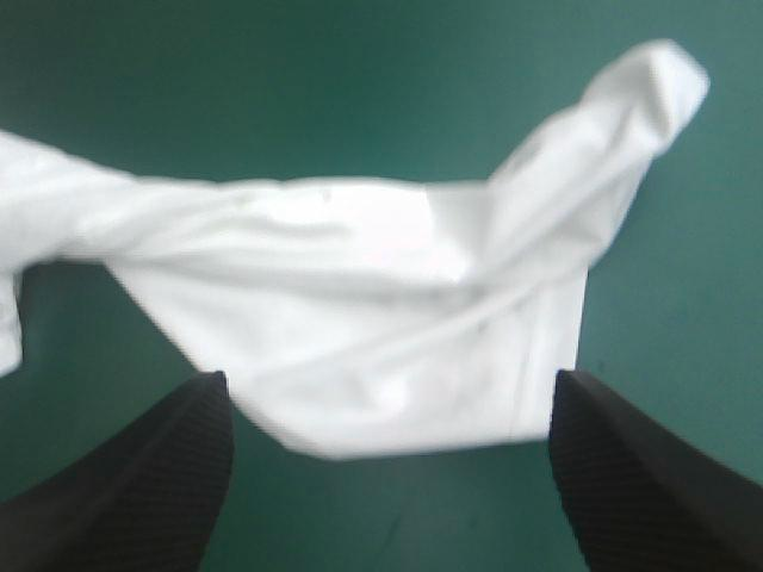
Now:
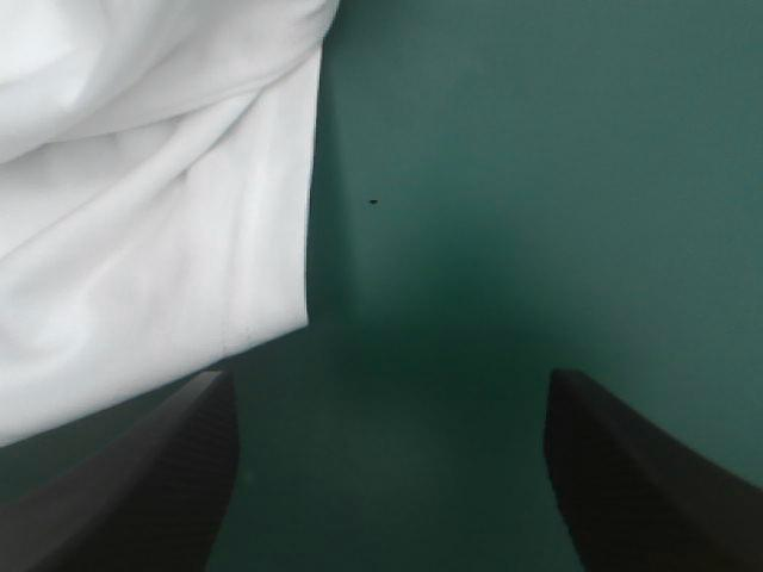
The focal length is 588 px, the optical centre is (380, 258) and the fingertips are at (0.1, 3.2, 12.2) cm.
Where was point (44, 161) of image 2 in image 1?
[391, 298]
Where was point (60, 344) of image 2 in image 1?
[387, 406]
